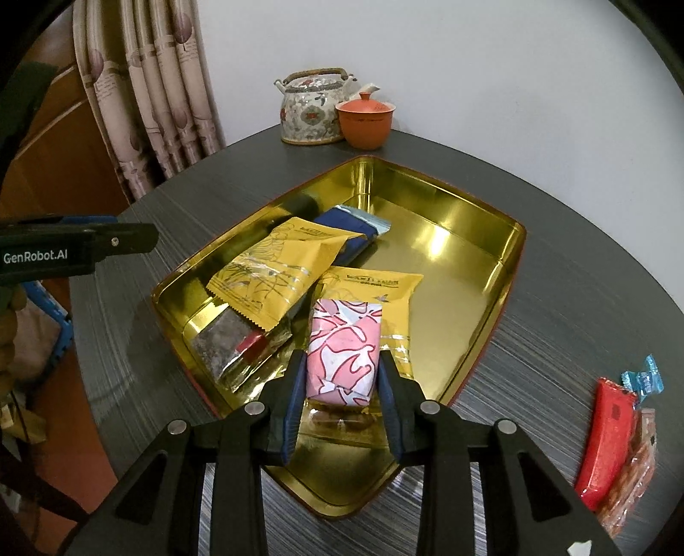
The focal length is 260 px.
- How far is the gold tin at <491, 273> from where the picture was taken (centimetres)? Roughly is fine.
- 21 cm
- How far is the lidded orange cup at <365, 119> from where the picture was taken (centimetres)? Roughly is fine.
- 31 cm
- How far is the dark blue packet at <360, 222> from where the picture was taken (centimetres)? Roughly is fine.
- 22 cm
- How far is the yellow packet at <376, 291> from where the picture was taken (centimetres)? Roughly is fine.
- 16 cm
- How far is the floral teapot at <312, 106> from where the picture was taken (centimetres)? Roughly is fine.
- 33 cm
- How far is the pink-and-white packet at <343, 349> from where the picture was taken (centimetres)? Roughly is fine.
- 11 cm
